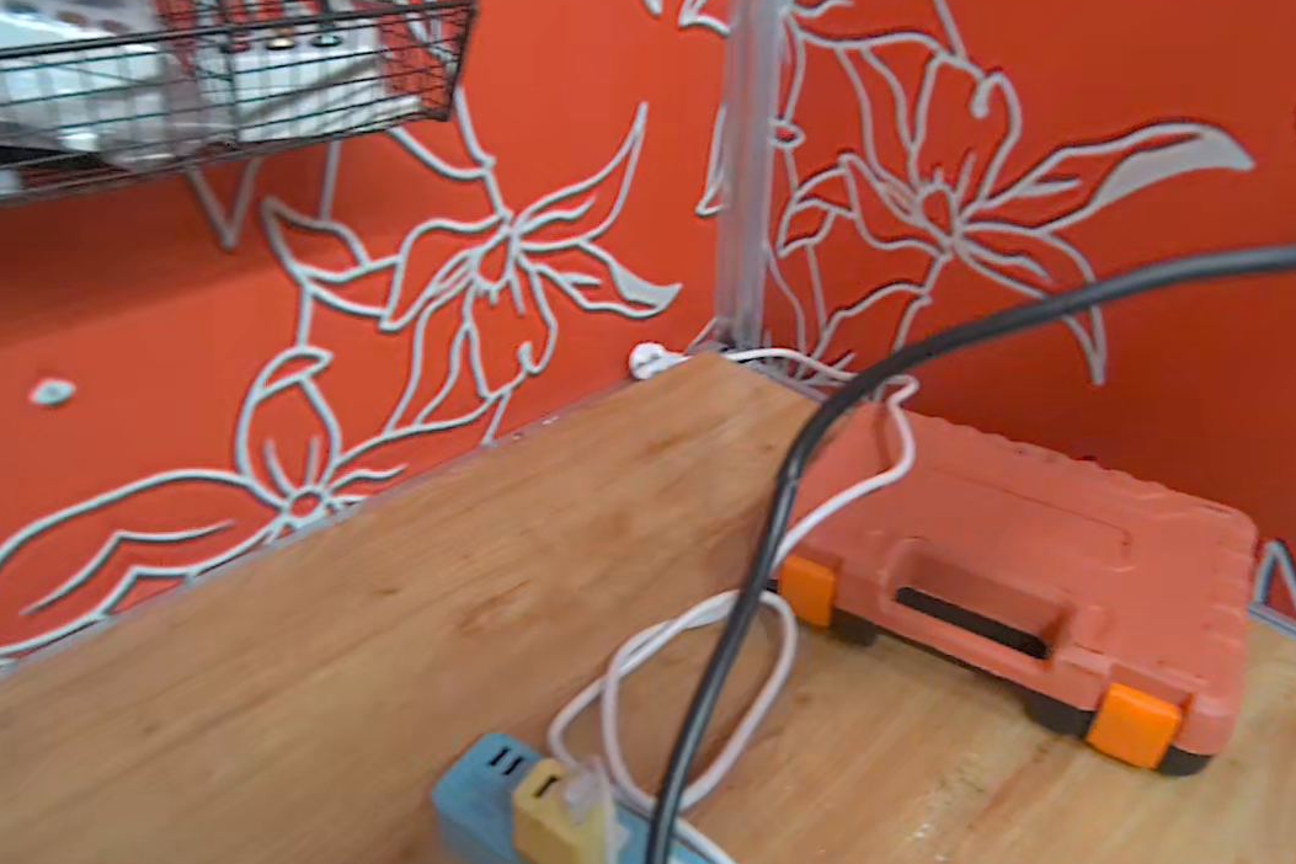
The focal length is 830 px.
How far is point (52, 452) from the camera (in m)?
0.501
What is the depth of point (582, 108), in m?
0.674
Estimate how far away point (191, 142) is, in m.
0.352
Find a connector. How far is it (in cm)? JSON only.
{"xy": [554, 805], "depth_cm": 34.2}
